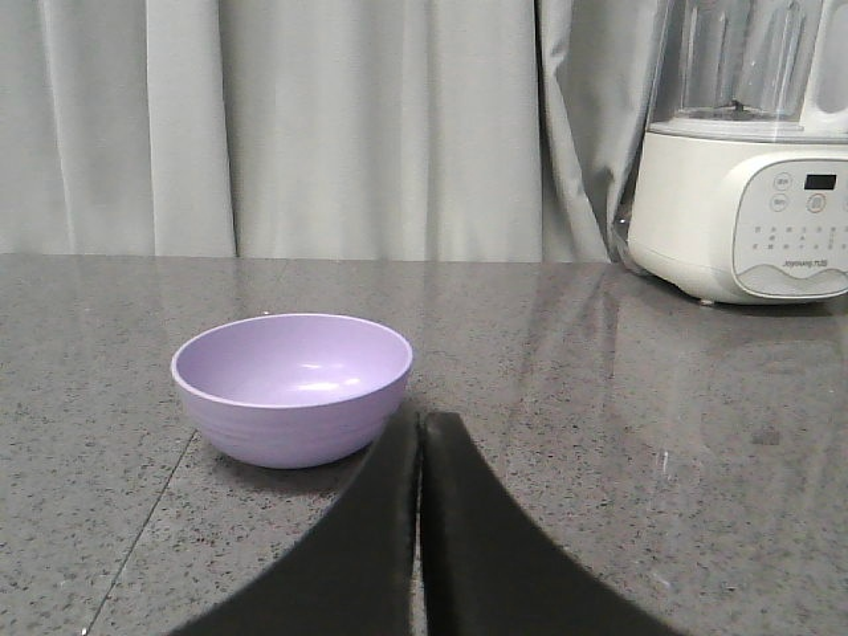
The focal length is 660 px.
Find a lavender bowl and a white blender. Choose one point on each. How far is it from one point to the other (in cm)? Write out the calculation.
Lavender bowl: at (286, 390), depth ~ 42.8 cm
White blender: at (740, 211), depth ~ 61.7 cm
Difference in the image plane ~ 40.5 cm
Depth difference = 61.7 - 42.8 = 18.9 cm
Straight-line distance = sqrt(difference in the image plane**2 + depth difference**2) = sqrt(40.5**2 + 18.9**2) = 44.7 cm
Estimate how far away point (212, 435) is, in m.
0.344
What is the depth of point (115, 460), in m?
0.378
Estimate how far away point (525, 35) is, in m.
0.757
